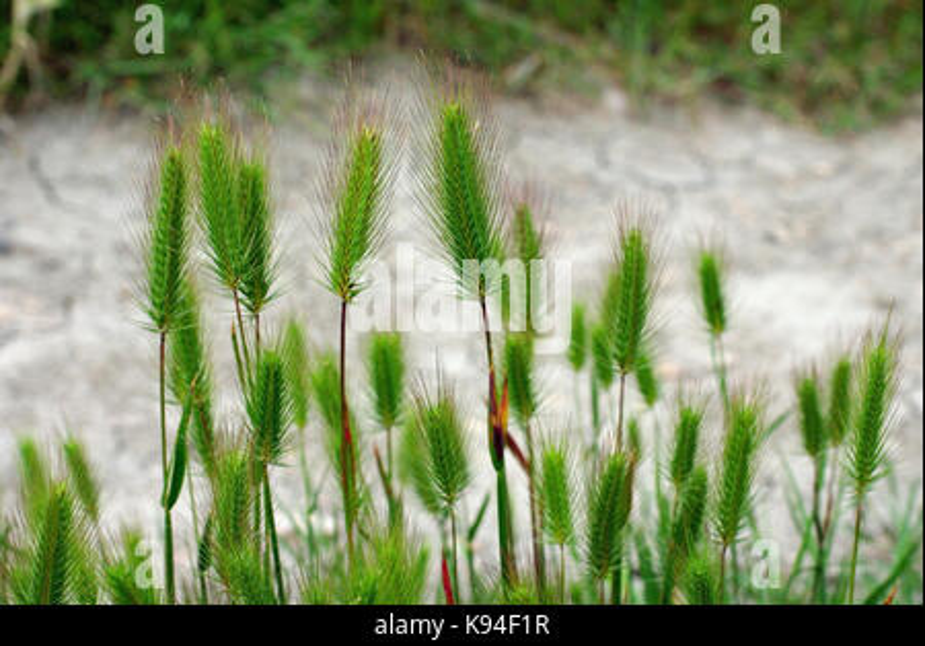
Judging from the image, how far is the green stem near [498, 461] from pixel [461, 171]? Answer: 105 millimeters
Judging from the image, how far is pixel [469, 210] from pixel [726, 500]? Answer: 145 millimeters
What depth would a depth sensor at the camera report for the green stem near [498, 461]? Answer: 689 millimeters
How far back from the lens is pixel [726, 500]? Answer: 707 millimeters
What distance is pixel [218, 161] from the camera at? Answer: 656 millimeters
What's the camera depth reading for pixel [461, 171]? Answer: 656 millimeters
